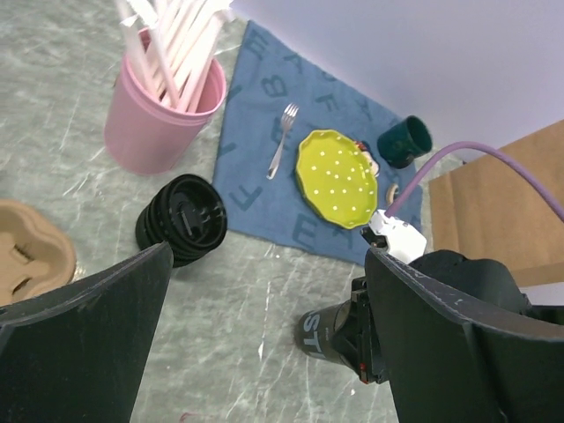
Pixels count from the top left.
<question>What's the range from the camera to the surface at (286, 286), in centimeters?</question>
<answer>53.2</answer>
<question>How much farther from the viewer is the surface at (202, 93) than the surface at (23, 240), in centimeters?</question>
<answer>9.0</answer>
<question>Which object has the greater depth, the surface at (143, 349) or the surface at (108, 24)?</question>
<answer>surface at (108, 24)</answer>
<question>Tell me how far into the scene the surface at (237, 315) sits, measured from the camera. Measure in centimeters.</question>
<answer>47.4</answer>
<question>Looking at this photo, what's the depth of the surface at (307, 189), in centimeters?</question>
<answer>60.4</answer>
